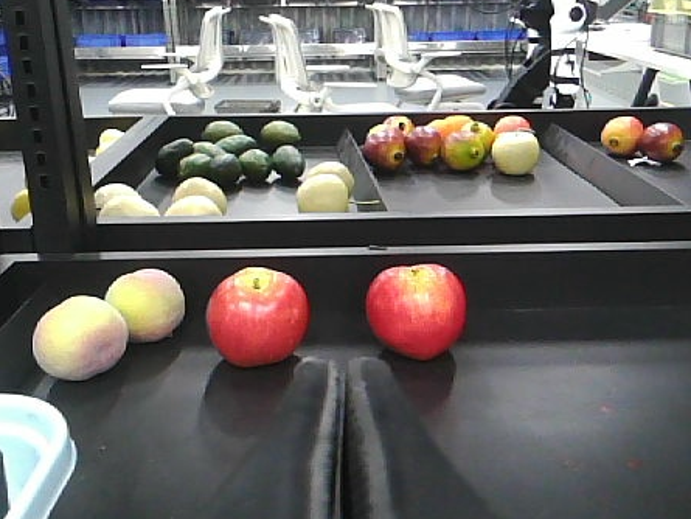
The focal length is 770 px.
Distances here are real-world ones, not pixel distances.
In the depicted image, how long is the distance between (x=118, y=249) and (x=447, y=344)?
1.424 feet

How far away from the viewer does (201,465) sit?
60.7 cm

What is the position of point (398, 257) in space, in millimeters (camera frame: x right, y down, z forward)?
(57, -3, 839)

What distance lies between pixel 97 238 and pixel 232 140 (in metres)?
0.563

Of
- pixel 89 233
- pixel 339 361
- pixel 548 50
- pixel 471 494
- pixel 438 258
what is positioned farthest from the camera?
pixel 548 50

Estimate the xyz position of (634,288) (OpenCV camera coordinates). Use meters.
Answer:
(0.320, 0.032, 0.862)

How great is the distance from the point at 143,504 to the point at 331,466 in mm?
522

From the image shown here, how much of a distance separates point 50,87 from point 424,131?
2.594 ft

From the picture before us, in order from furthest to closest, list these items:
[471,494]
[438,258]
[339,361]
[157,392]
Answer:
1. [438,258]
2. [339,361]
3. [157,392]
4. [471,494]

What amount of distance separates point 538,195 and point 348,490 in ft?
4.006

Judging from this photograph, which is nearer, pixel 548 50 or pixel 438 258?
pixel 438 258

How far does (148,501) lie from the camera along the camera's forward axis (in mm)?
568

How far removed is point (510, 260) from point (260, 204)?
0.514 metres

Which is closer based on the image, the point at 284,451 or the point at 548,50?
the point at 284,451

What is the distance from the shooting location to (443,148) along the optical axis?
1421mm

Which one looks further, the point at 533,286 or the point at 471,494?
the point at 533,286

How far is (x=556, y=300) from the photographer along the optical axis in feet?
2.840

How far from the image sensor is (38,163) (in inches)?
32.77

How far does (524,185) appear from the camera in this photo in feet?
4.383

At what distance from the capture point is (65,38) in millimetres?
844

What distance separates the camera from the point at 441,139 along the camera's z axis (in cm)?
145.1

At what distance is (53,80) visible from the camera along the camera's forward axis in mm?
810

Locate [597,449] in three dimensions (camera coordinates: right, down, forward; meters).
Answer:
(0.197, 0.149, 0.616)
